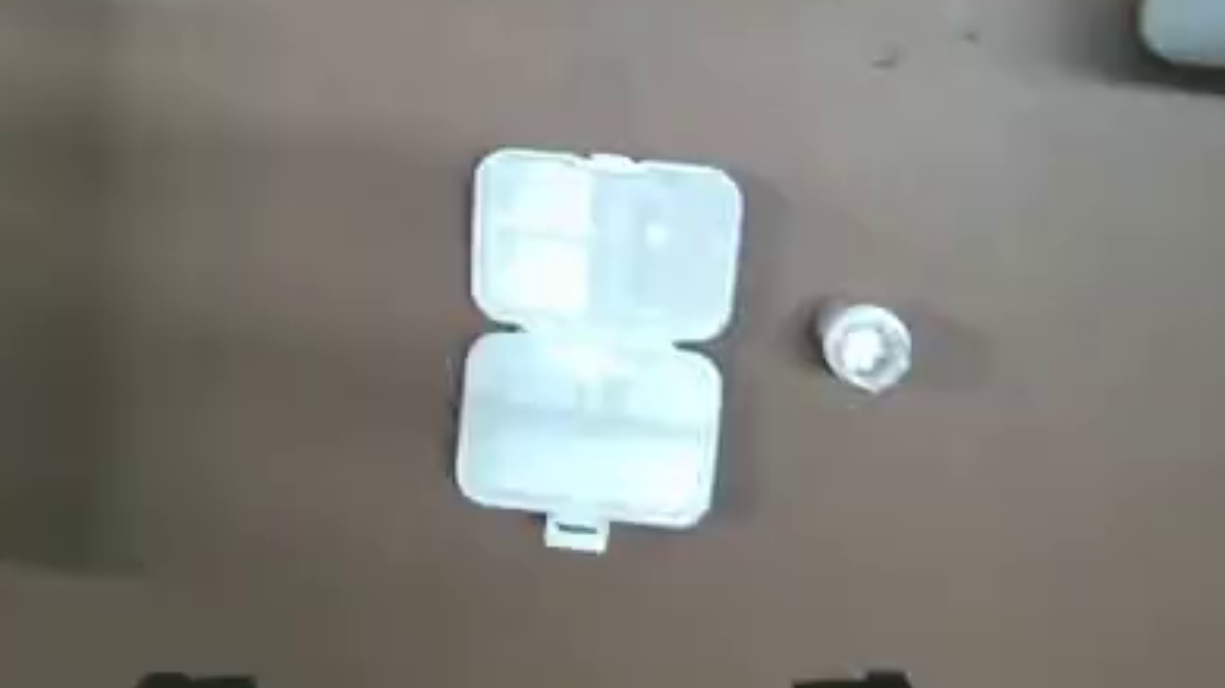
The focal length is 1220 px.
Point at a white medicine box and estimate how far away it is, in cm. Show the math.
Pixel: (601, 252)
Edge pixels: (585, 547), (611, 159)
Apparent size = √((611 − 585)² + (547 − 159)²) = 389 px
Physical size ≈ 16.2 cm
Distance = focal length × physical size ÷ apparent size = 1220 × 16.2 ÷ 389 = 50.8 cm
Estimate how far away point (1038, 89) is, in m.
0.50
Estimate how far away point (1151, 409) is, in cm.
52.3
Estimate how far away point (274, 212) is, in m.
0.53
